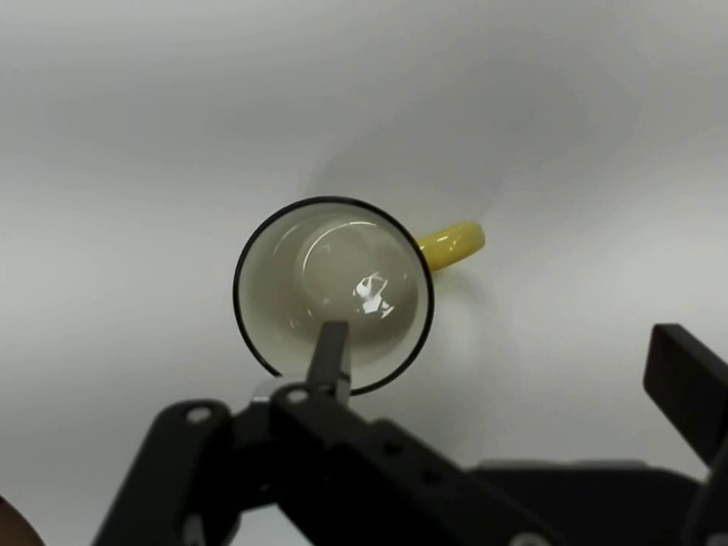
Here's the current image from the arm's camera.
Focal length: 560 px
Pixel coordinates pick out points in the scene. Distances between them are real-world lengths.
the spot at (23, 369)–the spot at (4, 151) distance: 13.9 centimeters
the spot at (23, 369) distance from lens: 37.4 centimeters
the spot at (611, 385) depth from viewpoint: 32.0 centimeters
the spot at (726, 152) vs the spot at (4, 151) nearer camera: the spot at (726, 152)
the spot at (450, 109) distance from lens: 31.5 centimeters
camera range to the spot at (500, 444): 33.6 centimeters
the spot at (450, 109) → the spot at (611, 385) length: 18.7 centimeters
